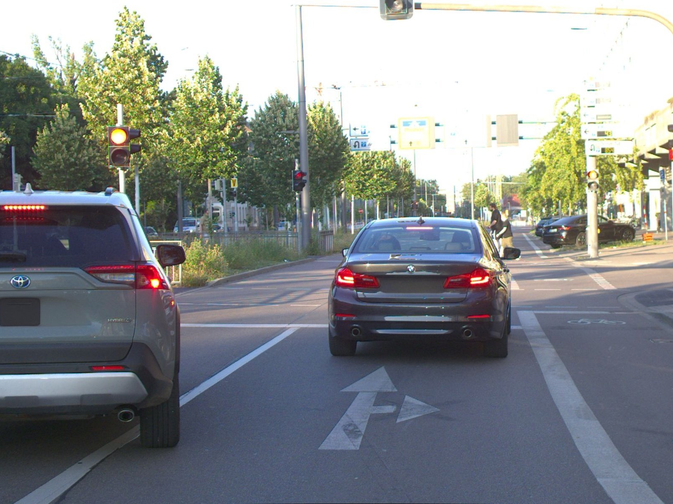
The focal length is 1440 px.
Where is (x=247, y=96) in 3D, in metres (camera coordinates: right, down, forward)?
(-2.75, -4.78, 44.63)

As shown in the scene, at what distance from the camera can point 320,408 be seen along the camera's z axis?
11.1 metres

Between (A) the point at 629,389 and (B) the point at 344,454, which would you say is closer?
(B) the point at 344,454

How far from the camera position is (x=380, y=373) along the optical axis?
1338 centimetres

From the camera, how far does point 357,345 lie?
15.0m

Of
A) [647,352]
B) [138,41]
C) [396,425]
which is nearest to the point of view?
[396,425]

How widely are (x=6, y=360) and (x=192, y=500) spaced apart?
140 centimetres

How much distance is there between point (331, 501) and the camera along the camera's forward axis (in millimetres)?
7556

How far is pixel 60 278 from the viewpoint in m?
8.16

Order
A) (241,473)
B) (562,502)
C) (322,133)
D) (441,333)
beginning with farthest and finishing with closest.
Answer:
(322,133), (441,333), (241,473), (562,502)

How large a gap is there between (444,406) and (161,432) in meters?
2.95

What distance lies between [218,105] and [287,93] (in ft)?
58.9

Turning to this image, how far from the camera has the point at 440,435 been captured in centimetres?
974

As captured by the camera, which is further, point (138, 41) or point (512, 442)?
point (138, 41)

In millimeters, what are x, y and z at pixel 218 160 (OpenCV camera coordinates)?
(-3654, -2823, 44624)

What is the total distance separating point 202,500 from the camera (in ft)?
24.7

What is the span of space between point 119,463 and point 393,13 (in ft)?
60.8

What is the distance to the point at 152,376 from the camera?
8129 mm

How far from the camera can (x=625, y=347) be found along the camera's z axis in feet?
52.8

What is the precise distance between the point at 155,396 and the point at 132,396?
0.53 ft

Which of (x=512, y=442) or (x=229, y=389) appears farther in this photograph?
(x=229, y=389)

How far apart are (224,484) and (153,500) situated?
636 mm

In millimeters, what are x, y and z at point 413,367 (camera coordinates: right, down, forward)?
(743, 1101, 13834)
